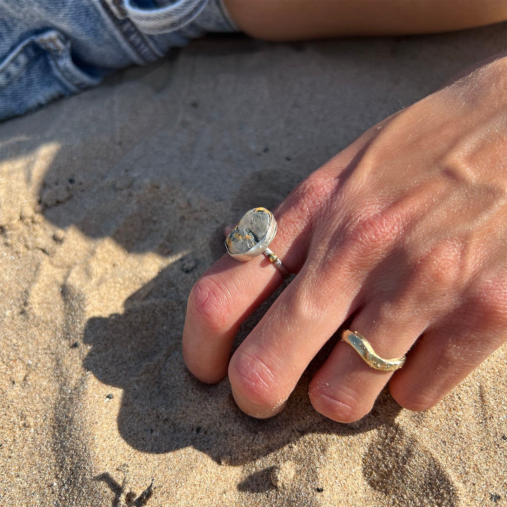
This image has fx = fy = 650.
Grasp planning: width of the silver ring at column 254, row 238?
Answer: Approximately 0.022 metres.
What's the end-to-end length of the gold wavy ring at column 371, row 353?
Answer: 0.018 metres end to end.
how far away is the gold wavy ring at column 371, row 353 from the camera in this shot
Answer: Looks like 0.179 metres.
